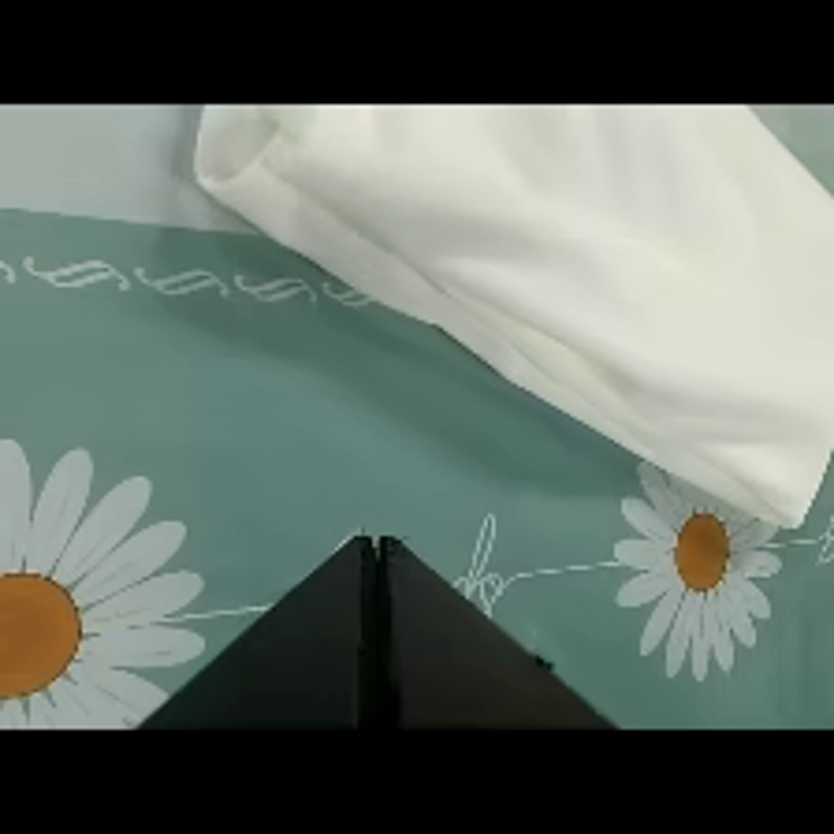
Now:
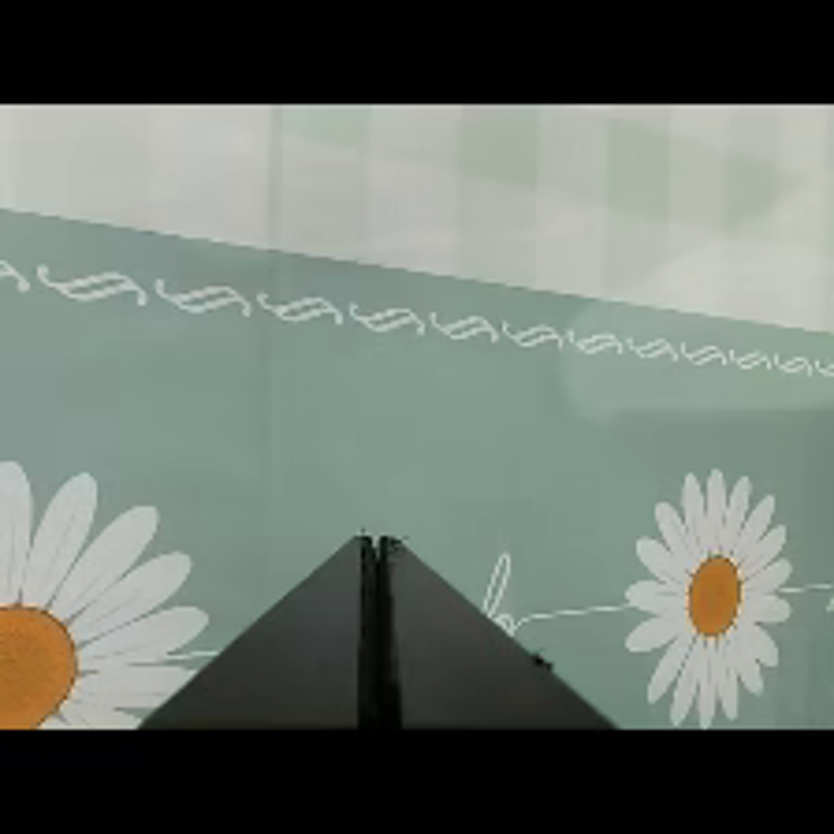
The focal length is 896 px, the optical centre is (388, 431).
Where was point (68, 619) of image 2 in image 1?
[71, 585]
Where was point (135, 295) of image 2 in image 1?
[117, 282]
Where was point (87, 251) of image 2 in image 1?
[71, 242]
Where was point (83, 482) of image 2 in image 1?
[79, 456]
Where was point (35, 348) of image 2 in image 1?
[26, 333]
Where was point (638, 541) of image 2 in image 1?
[623, 501]
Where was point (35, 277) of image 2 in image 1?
[21, 267]
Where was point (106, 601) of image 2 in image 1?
[105, 567]
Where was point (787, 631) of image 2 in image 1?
[778, 585]
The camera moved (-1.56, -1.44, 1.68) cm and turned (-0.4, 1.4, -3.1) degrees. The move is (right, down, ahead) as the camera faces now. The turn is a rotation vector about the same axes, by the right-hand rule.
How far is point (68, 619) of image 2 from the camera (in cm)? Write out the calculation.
Same point in image 1: (71, 585)
Lens distortion: small
Without the rotation = (71, 585) rotated by (0.4, -1.4, 3.1) degrees = (39, 562)
Shift in y = 562 − 619 = -57 px
Pixels from centre = 562 − 431 = 131 px
Depth = (focal length × move down − pixels from centre × move ahead) / shift = (896 × (-1.44) − 131 × 1.68) / (-57) = (-1290.24 − 220.08) / (-57) = -1510.32 / (-57) = 26.5 cm
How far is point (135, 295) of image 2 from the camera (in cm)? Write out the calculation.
Same point in image 1: (117, 282)
Lens distortion: small
Without the rotation = (117, 282) rotated by (0.4, -1.4, 3.1) degrees = (101, 259)
Shift in y = 259 − 295 = -36 px
Pixels from centre = 259 − 431 = -172 px
Depth = (focal length × move down − pixels from centre × move ahead) / shift = (896 × (-1.44) − (-172) × 1.68) / (-36) = (-1290.24 − (-288.96)) / (-36) = -1001.28 / (-36) = 27.8 cm
